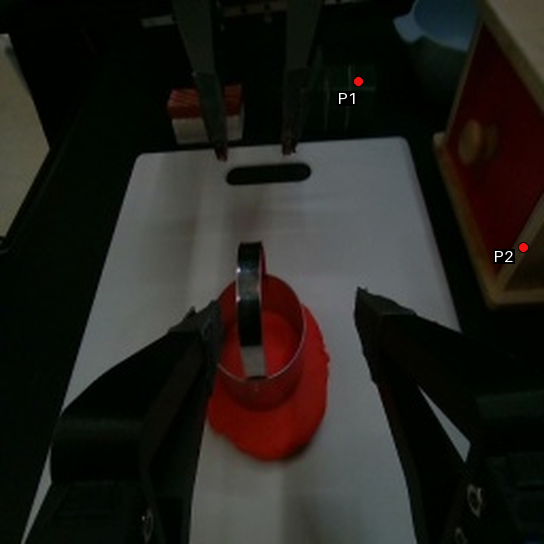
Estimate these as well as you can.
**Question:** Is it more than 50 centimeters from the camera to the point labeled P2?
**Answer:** No.

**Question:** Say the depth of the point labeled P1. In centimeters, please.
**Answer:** 31.0 centimeters.

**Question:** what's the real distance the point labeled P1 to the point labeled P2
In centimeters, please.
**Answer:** 17.8 centimeters.

